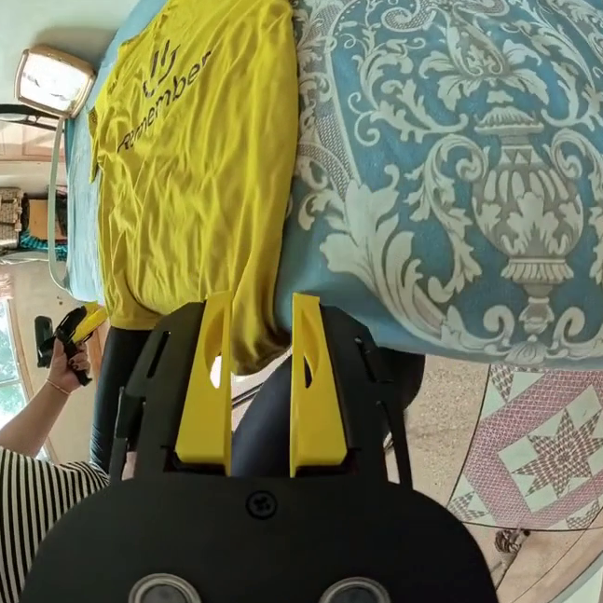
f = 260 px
Comparing the spot at 278,263 and the spot at 358,245, the more distant object is the spot at 278,263.
The spot at 262,326 has a depth from the camera of 244 mm.
The spot at 171,97 sits 334 mm from the camera.
From where the picture was taken, the spot at 441,429 is about 761 mm away.
Taking depth into account, the spot at 358,245 and the spot at 278,263 are 82 mm apart.
The camera is separated from the spot at 313,109 by 209 mm.
